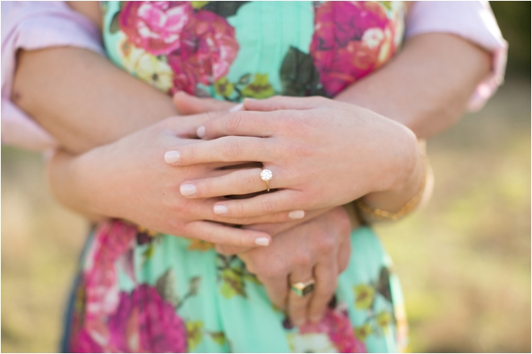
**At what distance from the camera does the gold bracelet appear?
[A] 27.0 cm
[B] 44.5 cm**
B

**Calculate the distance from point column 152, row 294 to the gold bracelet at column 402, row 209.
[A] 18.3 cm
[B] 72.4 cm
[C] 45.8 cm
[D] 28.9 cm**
A

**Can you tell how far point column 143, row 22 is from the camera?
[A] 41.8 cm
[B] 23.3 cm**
A

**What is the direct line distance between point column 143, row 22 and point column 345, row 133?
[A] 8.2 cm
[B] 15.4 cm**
B

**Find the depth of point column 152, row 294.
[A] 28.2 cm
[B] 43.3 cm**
B

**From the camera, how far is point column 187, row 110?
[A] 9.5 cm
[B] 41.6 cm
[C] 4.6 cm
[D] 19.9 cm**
B

